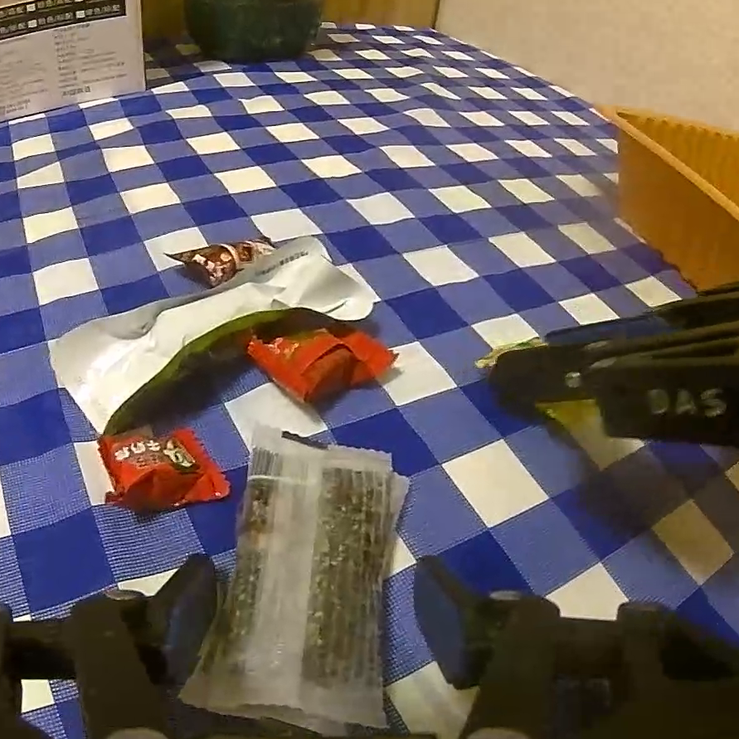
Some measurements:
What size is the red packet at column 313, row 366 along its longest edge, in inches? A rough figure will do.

2 in

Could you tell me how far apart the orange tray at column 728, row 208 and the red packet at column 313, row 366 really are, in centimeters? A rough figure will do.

22 cm

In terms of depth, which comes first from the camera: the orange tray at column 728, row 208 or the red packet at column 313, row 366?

the red packet

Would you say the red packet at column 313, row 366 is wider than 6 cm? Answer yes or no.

no

